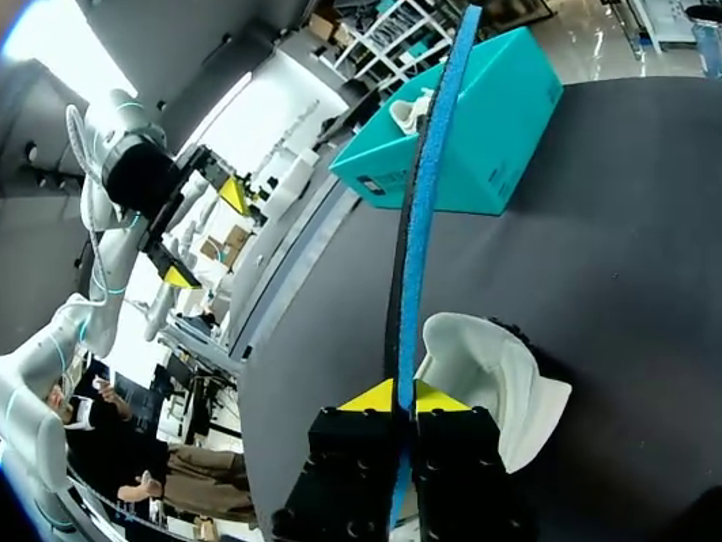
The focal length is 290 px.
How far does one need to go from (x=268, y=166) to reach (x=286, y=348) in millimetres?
3670

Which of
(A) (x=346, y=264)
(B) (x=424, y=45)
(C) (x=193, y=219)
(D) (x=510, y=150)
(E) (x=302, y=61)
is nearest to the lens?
(D) (x=510, y=150)

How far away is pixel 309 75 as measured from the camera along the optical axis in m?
3.979

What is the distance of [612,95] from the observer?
0.232m

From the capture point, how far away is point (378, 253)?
503mm

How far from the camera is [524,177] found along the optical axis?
0.310 meters

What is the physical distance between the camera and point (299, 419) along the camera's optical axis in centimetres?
42.8

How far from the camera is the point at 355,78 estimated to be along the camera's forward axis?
3.901 meters

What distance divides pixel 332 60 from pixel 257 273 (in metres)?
4.308

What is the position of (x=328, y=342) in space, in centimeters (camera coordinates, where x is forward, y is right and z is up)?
(48.2, -5.8, -12.3)

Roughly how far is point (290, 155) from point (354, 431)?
405.6cm

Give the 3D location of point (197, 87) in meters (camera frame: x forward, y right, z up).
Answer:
(3.327, -2.759, 2.881)

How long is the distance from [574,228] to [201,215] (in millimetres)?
2444

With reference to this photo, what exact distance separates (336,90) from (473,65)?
4545 mm

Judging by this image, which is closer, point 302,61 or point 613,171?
point 613,171

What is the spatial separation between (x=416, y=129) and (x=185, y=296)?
4.458 meters

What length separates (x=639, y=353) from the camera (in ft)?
0.401

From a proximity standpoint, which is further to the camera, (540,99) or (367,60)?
(367,60)

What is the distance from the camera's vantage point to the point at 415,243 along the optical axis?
0.261ft

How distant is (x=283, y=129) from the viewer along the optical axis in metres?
4.155

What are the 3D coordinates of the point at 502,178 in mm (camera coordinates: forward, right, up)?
(297, 165, 112)

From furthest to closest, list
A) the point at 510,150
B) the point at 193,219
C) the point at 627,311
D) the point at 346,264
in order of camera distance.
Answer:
1. the point at 193,219
2. the point at 346,264
3. the point at 510,150
4. the point at 627,311
